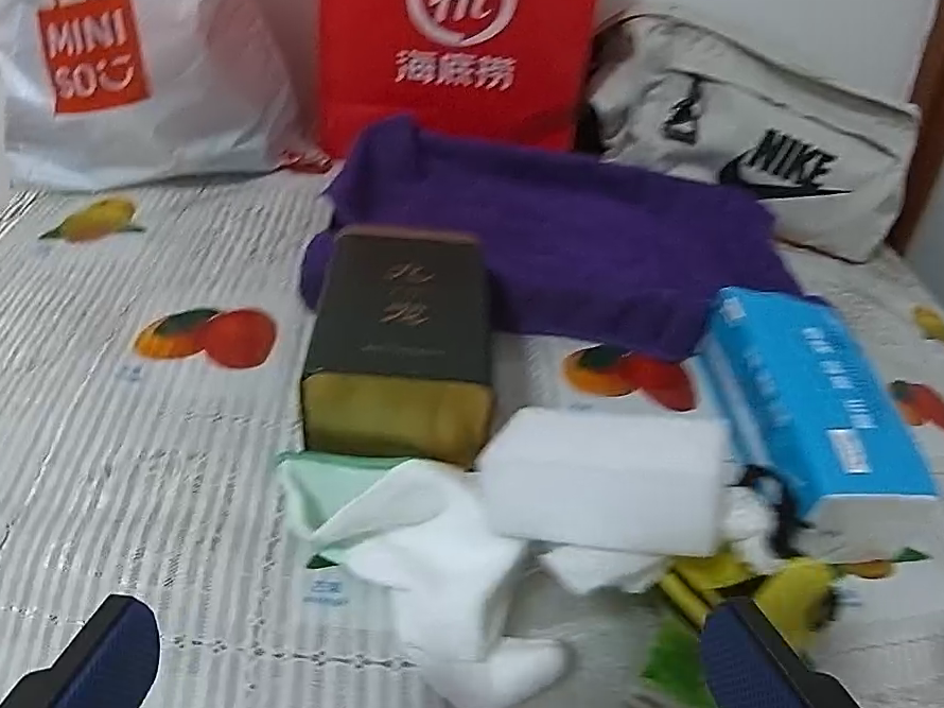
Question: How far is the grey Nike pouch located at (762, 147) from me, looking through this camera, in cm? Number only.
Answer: 48.8

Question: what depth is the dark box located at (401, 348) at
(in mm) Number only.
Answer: 267

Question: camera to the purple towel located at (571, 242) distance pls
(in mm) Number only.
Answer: 468

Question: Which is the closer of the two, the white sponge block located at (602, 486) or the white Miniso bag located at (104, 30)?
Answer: white sponge block

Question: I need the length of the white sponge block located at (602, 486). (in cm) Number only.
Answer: 8.3

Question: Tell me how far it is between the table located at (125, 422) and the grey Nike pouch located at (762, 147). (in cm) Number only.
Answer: 54.0

